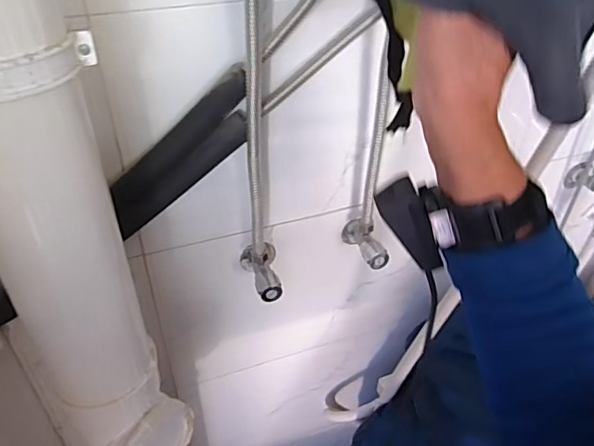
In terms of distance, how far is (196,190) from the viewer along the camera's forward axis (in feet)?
2.137

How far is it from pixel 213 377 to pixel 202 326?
0.450 ft

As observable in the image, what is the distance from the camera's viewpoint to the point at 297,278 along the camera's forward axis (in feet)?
2.600

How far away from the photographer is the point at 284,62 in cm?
58.0

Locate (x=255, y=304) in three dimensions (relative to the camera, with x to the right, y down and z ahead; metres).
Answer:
(-0.066, 0.129, 0.794)

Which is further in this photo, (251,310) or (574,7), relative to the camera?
(251,310)

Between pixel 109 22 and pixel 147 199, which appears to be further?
pixel 147 199

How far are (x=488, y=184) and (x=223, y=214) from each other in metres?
0.433

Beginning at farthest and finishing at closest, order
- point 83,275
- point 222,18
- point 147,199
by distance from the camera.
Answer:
point 147,199 → point 222,18 → point 83,275

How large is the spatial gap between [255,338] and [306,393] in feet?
0.730

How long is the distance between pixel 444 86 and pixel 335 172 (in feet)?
1.379

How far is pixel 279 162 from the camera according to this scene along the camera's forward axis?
670mm

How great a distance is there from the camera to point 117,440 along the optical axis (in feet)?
1.860

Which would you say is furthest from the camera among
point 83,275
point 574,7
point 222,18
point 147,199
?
point 147,199

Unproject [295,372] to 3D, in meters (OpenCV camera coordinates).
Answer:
(-0.003, 0.283, 0.954)

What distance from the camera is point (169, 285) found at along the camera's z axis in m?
0.716

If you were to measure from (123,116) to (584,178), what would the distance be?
0.772 meters

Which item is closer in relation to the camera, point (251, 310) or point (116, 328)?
point (116, 328)

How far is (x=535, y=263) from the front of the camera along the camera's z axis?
32.5cm

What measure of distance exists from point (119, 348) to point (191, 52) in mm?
316

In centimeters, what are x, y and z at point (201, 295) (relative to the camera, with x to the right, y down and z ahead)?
(-14.1, 10.8, 74.8)

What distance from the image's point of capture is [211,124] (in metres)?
0.570

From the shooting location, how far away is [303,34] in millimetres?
570
